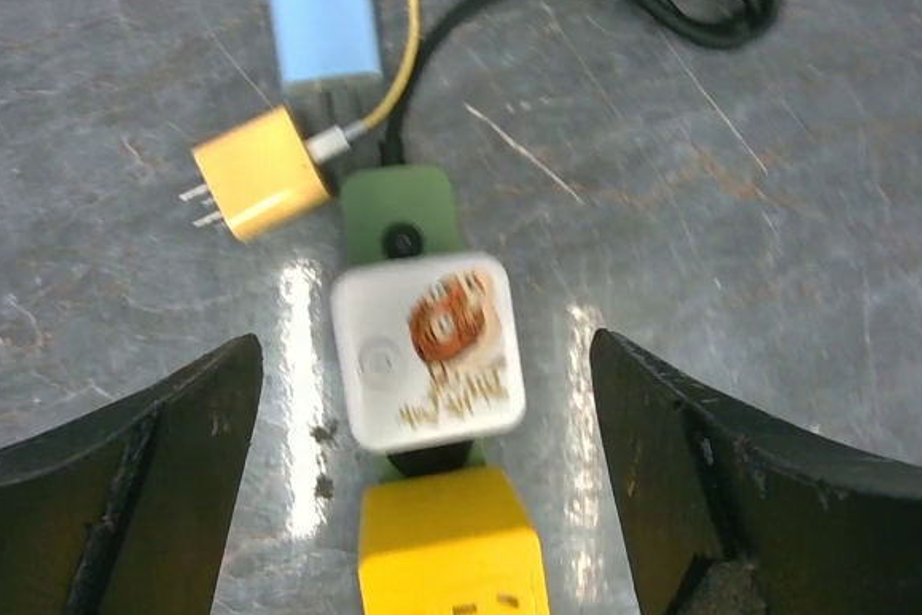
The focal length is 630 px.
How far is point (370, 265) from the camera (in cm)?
25.2
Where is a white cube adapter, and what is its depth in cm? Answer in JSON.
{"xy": [427, 351], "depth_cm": 19.3}
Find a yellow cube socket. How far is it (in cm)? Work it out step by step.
Location: (456, 566)
Endpoints: (359, 579), (542, 556)
Span in the image = sqrt((542 - 359)^2 + (579 - 556)^2) = 184 px
Real span: about 5.8 cm
Depth = focal length * real span / span in the image = 630 * 5.8 / 184 = 19.9 cm
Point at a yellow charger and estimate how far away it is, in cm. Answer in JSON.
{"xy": [257, 176], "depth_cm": 25.1}
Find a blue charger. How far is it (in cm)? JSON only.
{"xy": [325, 29], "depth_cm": 25.0}
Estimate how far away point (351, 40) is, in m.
0.251
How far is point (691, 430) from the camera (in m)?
0.092
